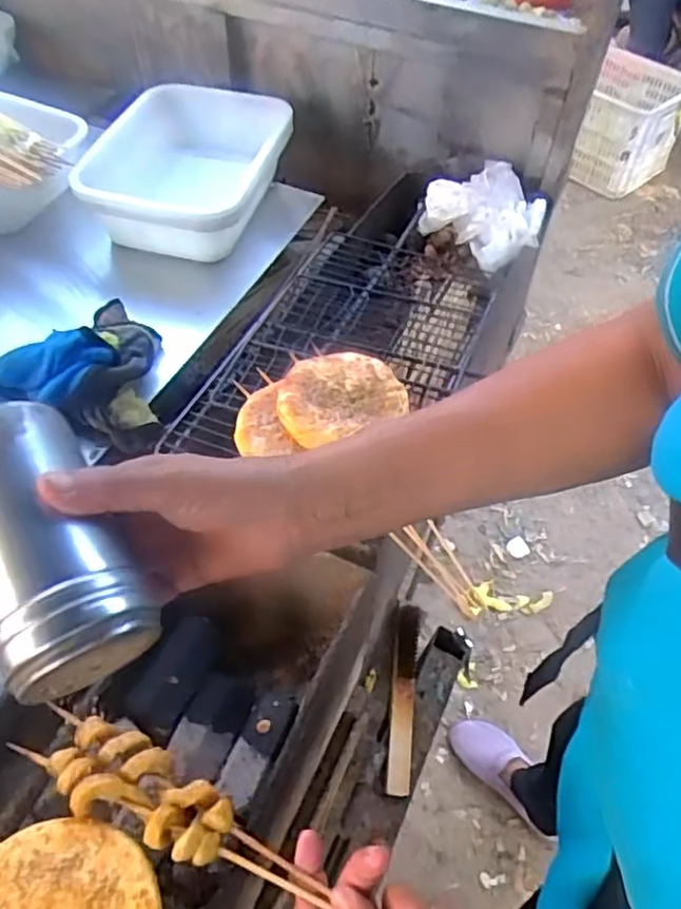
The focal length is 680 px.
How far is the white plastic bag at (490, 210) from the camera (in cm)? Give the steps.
Edge pixels: (430, 182), (536, 246)
Actual size ≈ 15.4 cm
Apparent size = sqrt((536 - 430)^2 + (246 - 182)^2) = 124 px
Depth = focal length * actual size / apparent size = 680 * 15.4 / 124 = 84.5 cm
